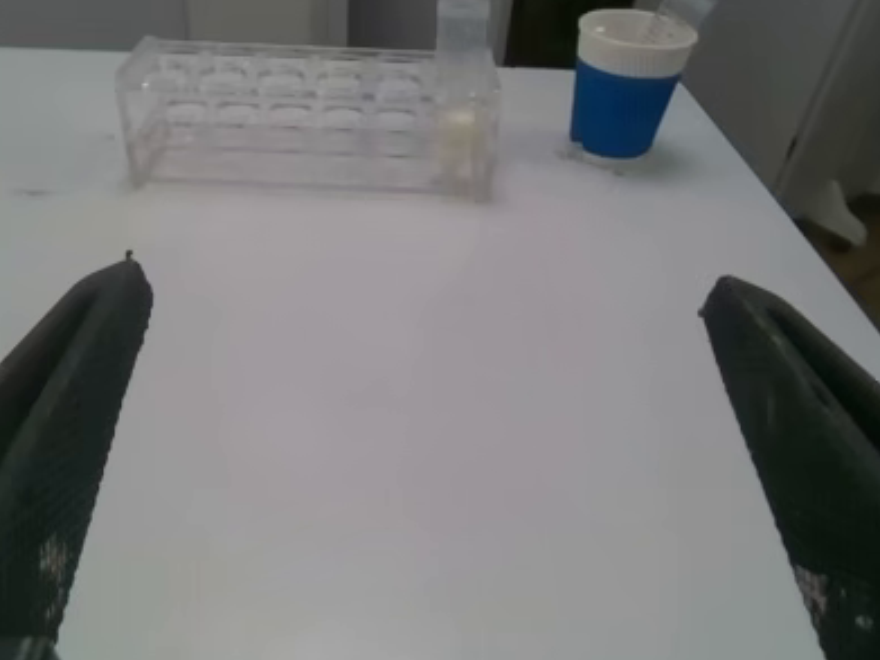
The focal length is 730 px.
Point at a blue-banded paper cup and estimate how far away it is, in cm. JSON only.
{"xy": [633, 55], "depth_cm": 46.6}
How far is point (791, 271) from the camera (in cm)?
43.0
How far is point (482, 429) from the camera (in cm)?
33.0
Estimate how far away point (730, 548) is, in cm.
28.7
